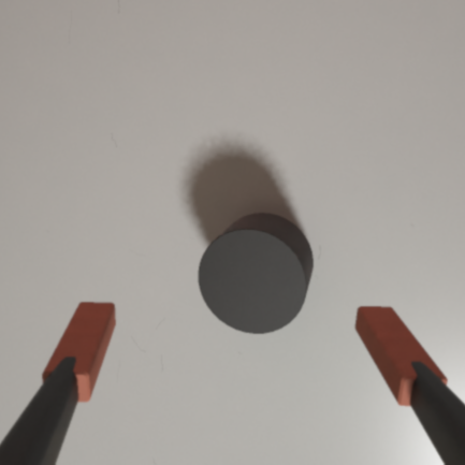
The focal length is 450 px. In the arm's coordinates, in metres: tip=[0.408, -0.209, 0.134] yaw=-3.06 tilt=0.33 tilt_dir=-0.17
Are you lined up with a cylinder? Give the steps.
Cylinder: at (257, 273)
Where the gripper would land: (300, 204)
Error right in the picture ≈ -0.017 m
Error up in the picture ≈ -0.032 m
Picture right, in the arm's axes = (cos(yaw), sin(yaw)) = (cos(-3.06), sin(-3.06)) = (-0.997, -0.082)
Picture up, in the arm's axes = (-sin(yaw), cos(yaw)) = (0.082, -0.997)
Move = error right × picture right + error up × picture up = -0.017 × (-0.997, -0.082) + (-0.032) × (0.082, -0.997) = (0.014, 0.033) m
Goal = tip + move = (0.408, -0.209) + (0.014, 0.033) = (0.422, -0.176) m
Distance to move = √(0.014² + 0.033²) = 0.036 m
Lined up (within 0.02 m)? 0.036 ≥ 0.02, so no
